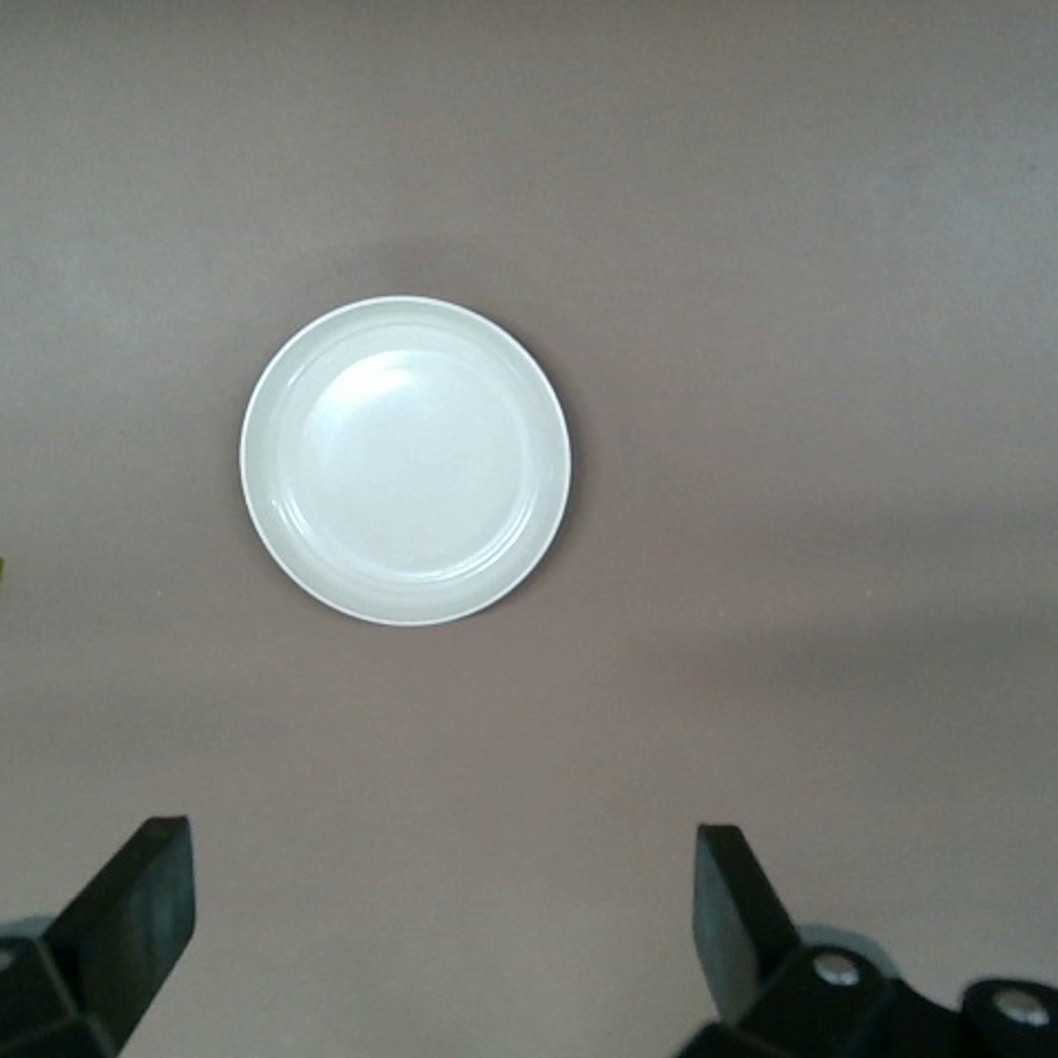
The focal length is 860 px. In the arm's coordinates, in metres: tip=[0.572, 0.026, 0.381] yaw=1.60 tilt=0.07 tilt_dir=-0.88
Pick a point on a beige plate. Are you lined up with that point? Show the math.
Beige plate: pixel (406, 461)
Spot straight below the gripper: (517, 532)
Offset right in the picture ≈ -0.069 m
Offset up in the picture ≈ 0.044 m
Picture right, in the arm's axes = (cos(yaw), sin(yaw)) = (cos(1.60), sin(1.60)) = (-0.029, 1.000)
Picture up, in the arm's axes = (-sin(yaw), cos(yaw)) = (-1.000, -0.029)
Move = offset right * picture right + offset up * picture up = -0.069 * (-0.029, 1.000) + 0.044 * (-1.000, -0.029) = (-0.042, -0.070) m
Target = tip + move = (0.572, 0.026) + (-0.042, -0.070) = (0.530, -0.044) m
Distance to move = sqrt((-0.042)^2 + (-0.070)^2) = 0.082 m
Lined up (within 0.02 m)? 0.082 >= 0.02, so no
